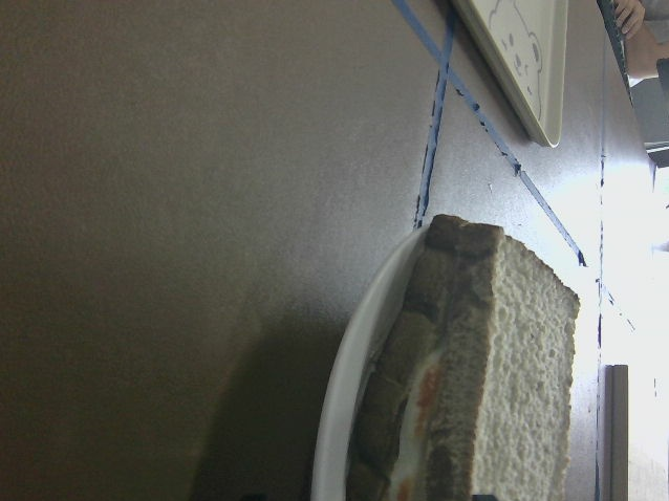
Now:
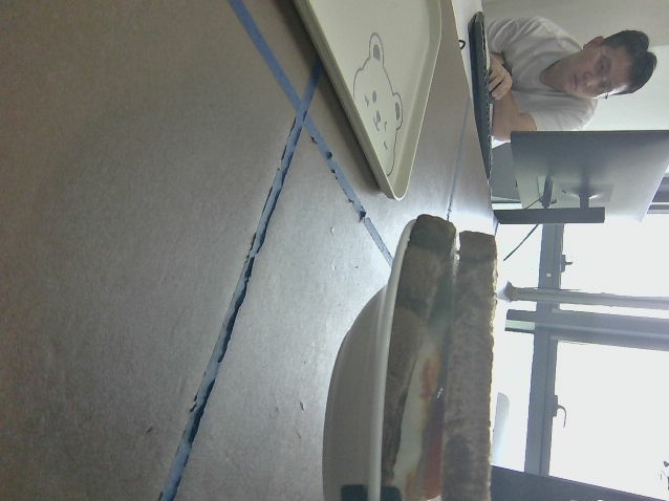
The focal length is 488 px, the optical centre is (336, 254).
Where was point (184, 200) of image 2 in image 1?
[350, 166]
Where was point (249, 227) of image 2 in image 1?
[412, 190]
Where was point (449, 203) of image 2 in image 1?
[601, 149]
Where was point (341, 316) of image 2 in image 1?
hidden
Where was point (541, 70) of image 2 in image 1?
out of view
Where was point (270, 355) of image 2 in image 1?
hidden
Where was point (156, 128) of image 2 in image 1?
[316, 95]
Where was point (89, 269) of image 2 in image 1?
[280, 242]
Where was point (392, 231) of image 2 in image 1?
[549, 183]
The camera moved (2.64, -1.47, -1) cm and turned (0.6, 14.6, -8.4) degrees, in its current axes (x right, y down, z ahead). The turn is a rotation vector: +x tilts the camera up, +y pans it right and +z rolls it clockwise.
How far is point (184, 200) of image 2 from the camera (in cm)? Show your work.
Same point in image 1: (350, 166)
Lens distortion: small
With the camera's turn undone = (350, 166) rotated by (-0.6, -14.6, 8.4) degrees = (237, 163)
Disparity in x = 237 - 184 = 53 px
Pixels from centre = 237 - 336 = -99 px
Depth = (focal length * move right - pixels from centre * move ahead) / disparity = (488 * 2.64 - (-99) * (-1)) / 53 = (1288.32 - 99) / 53 = 1189.32 / 53 = 22.4 cm
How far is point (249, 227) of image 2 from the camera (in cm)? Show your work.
Same point in image 1: (412, 190)
Lens distortion: small
With the camera's turn undone = (412, 190) rotated by (-0.6, -14.6, 8.4) degrees = (295, 198)
Disparity in x = 295 - 249 = 46 px
Pixels from centre = 295 - 336 = -41 px
Depth = (focal length * move right - pixels from centre * move ahead) / disparity = (488 * 2.64 - (-41) * (-1)) / 46 = (1288.32 - 41) / 46 = 1247.32 / 46 = 27.1 cm
